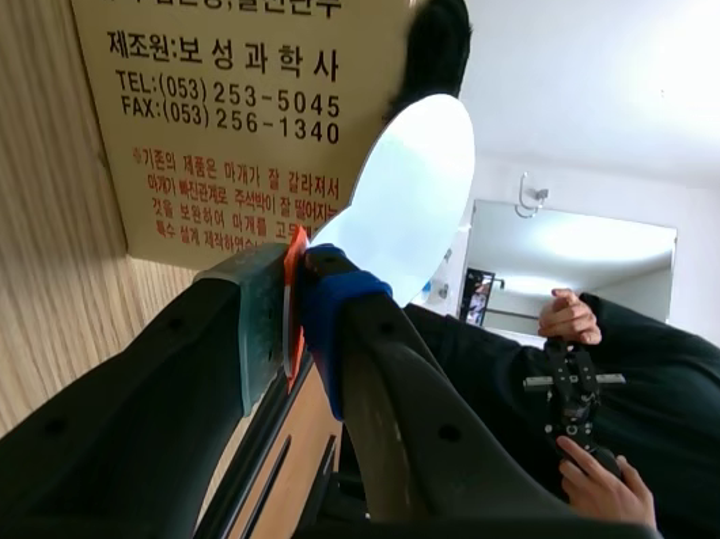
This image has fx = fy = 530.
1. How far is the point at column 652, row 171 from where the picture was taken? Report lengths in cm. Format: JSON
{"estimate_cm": 230.4}
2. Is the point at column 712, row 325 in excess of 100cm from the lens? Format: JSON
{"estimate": true}
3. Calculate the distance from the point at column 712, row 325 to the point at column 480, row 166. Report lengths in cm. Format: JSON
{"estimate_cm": 122.8}
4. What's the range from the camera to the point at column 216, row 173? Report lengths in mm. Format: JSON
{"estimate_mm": 169}
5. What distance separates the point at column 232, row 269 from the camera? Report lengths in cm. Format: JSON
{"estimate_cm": 10.2}
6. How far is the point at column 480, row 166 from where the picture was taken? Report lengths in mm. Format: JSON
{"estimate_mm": 2577}
